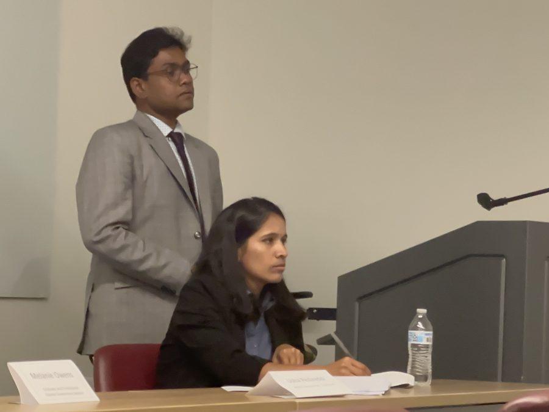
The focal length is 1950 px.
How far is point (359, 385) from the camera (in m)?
4.113
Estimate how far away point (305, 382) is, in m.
3.770
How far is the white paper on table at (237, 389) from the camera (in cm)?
408.6
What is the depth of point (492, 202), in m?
7.496
